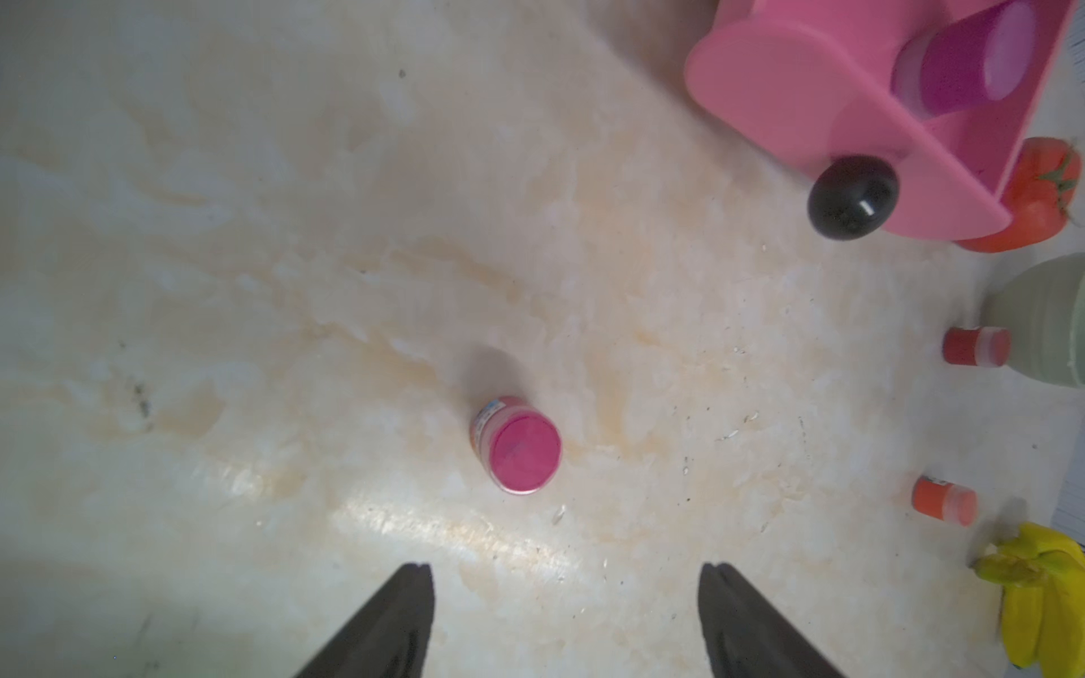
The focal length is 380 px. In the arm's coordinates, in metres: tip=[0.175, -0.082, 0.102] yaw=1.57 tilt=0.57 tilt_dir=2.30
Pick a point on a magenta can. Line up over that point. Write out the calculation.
Magenta can: at (514, 434)
Spot straight below the gripper: (488, 479)
Offset right in the picture ≈ 0.011 m
Offset up in the picture ≈ 0.015 m
Picture right, in the arm's axes = (cos(yaw), sin(yaw)) = (cos(1.57), sin(1.57)) = (0.001, 1.000)
Picture up, in the arm's axes = (-sin(yaw), cos(yaw)) = (-1.000, 0.001)
Move = offset right × picture right + offset up × picture up = 0.011 × (0.001, 1.000) + 0.015 × (-1.000, 0.001) = (-0.015, 0.011) m
Goal = tip + move = (0.175, -0.082) + (-0.015, 0.011) = (0.160, -0.071) m
Distance to move = √((-0.015)² + 0.011²) = 0.019 m
Lined up to begin with (within 0.02 m)? 0.019 < 0.02, so yes
